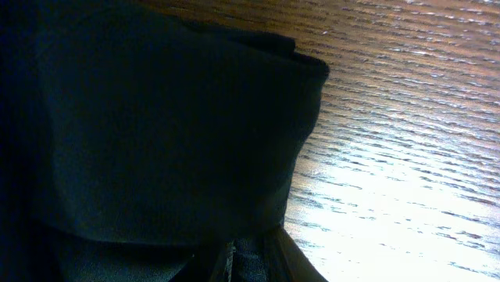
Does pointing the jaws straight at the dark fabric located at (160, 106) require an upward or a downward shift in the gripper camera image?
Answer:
up
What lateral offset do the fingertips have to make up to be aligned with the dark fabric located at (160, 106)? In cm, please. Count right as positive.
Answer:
-2.8
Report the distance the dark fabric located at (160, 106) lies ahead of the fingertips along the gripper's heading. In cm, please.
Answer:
0.6
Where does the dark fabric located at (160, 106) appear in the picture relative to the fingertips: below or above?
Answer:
above
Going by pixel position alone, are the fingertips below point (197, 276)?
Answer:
no
